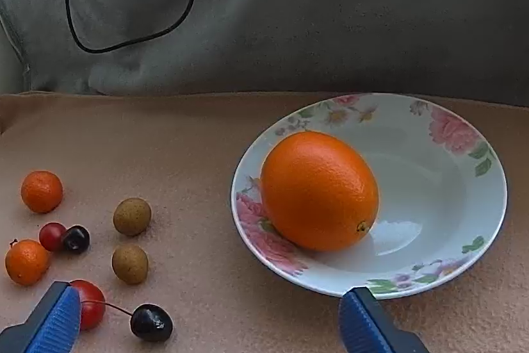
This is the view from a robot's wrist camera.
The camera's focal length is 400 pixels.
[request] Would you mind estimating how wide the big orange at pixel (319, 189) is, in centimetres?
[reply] 6.7 cm
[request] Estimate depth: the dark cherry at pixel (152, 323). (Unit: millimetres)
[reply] 213 mm
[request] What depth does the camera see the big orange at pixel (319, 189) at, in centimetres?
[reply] 20.1 cm
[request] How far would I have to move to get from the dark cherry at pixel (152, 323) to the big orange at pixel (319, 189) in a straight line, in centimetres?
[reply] 11.8 cm
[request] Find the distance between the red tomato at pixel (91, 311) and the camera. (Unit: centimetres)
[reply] 23.4 cm
